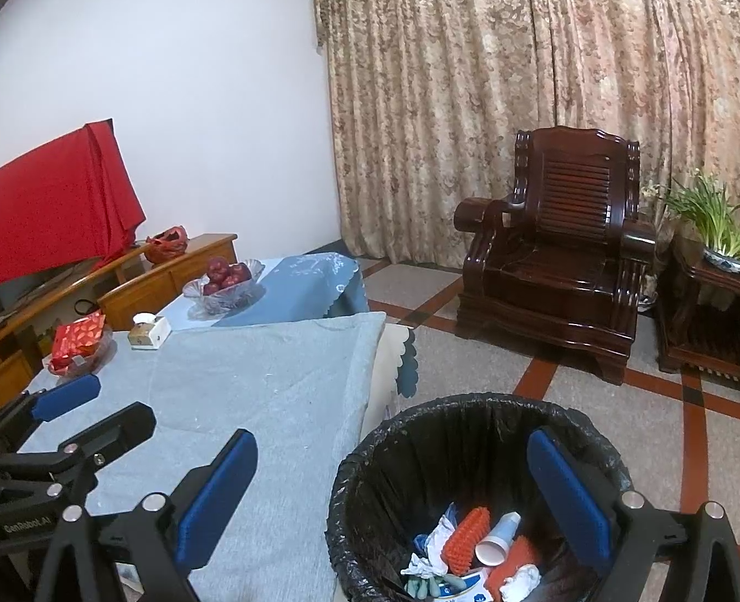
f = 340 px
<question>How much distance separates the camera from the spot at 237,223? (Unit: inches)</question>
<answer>83.8 in</answer>
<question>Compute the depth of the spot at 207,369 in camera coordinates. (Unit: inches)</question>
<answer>25.6 in</answer>
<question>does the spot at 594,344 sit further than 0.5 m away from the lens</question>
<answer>yes</answer>
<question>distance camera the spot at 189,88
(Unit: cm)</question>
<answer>158.9 cm</answer>
